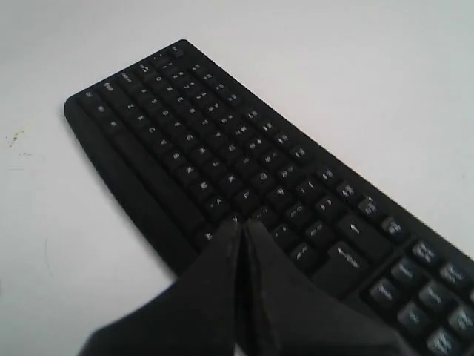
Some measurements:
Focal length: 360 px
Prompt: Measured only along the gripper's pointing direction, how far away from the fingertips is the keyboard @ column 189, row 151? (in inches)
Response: 6.8

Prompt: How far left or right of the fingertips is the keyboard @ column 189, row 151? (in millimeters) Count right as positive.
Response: -36

